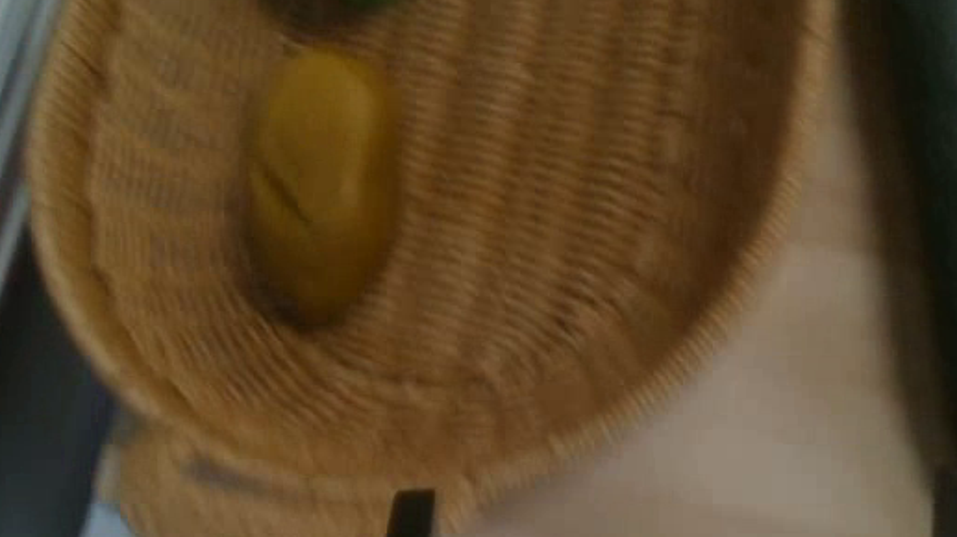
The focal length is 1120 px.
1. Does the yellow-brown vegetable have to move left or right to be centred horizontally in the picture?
Right.
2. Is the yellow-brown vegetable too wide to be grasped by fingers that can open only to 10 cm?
No.
